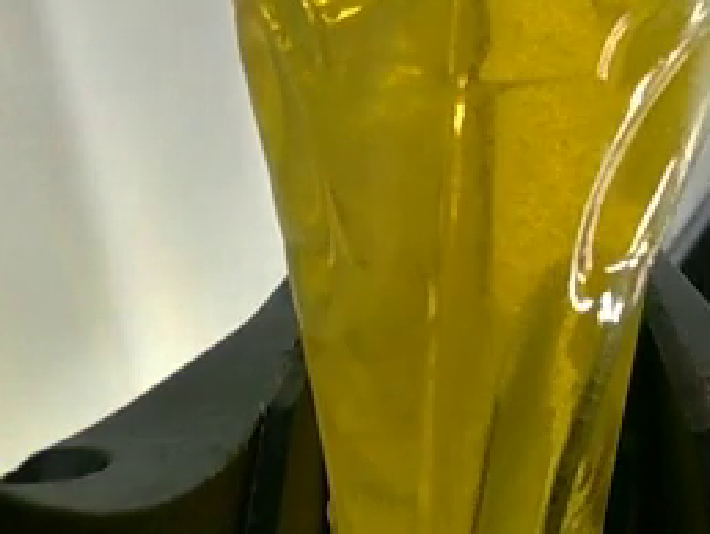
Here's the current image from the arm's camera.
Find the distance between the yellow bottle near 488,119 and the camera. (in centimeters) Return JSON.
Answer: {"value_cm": 8.5}
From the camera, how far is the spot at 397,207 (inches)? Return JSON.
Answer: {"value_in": 3.5}
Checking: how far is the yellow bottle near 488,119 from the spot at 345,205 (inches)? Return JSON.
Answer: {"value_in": 0.5}
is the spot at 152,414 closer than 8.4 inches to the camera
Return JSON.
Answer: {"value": true}
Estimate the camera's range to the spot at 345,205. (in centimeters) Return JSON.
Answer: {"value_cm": 9.0}
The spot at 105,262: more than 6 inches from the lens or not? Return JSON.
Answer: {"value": true}
